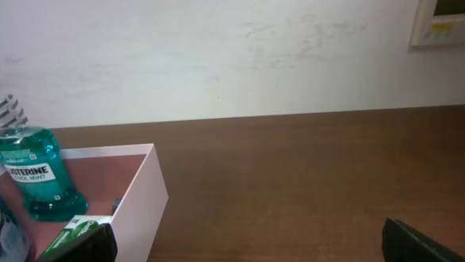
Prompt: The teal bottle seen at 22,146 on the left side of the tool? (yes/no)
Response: Yes

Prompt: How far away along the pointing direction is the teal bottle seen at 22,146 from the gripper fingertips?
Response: 0.189m

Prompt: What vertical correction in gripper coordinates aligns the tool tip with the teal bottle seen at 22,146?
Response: Down: 0.053m

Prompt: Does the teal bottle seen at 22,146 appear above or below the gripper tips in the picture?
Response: Above

